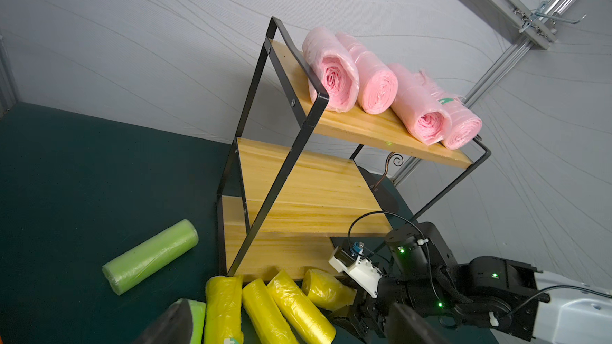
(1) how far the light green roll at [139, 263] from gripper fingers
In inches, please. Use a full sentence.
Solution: The distance separating the light green roll at [139, 263] from the fingertips is 14 in.
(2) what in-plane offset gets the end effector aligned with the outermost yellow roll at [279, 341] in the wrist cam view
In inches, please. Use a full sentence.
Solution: The planar move that aligns the end effector with the outermost yellow roll at [279, 341] is 1 in to the left and 10 in down.
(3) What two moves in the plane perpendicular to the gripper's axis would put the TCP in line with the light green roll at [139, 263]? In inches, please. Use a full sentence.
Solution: Move the gripper 9 in to the left and 7 in down.
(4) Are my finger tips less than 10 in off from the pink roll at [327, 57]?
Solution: yep
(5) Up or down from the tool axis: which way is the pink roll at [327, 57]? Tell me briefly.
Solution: Move the gripper up.
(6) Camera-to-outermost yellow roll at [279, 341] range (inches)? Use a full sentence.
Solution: Relative to the camera, the outermost yellow roll at [279, 341] sits at a depth of 14 in.
